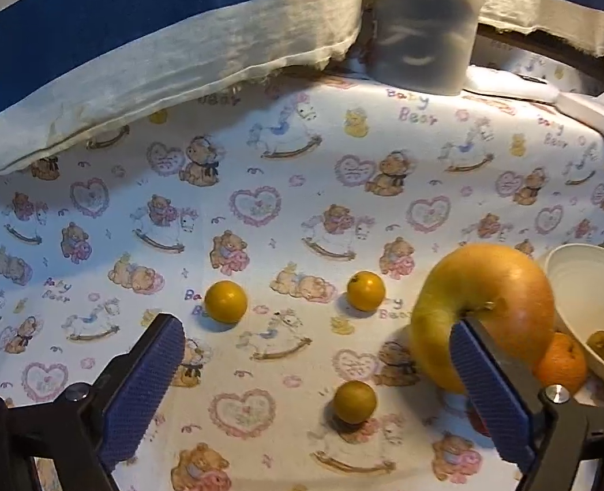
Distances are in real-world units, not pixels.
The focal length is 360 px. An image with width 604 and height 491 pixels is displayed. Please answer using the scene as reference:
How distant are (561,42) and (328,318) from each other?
0.411m

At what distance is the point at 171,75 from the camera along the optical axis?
0.163 meters

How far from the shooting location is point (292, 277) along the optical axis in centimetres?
27.0

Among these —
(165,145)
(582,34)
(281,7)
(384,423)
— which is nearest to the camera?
(281,7)

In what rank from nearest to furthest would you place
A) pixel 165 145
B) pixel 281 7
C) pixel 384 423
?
pixel 281 7 → pixel 384 423 → pixel 165 145

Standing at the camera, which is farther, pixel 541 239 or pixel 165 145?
pixel 541 239

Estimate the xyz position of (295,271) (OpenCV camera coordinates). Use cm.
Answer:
(-0.5, 2.0, 27.2)

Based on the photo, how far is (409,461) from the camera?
156mm

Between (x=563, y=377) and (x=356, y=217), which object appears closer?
(x=563, y=377)

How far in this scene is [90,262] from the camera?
0.835 ft

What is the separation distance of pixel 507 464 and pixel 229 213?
9.73 inches

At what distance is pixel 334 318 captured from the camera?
0.244 meters

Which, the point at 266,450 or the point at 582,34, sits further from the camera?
the point at 582,34

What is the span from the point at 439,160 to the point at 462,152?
0.74 inches

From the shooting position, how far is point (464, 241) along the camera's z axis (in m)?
0.279

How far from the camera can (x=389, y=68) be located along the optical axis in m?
0.229

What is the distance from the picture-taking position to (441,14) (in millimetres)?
190

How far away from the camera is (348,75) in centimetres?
24.1

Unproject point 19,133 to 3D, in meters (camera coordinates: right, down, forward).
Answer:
(-0.171, -0.063, 0.155)

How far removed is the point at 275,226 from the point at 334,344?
0.097 meters

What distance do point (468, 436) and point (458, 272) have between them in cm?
9.7

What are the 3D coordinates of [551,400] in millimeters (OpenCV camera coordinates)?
(57, 37, 62)

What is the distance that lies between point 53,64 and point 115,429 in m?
0.192
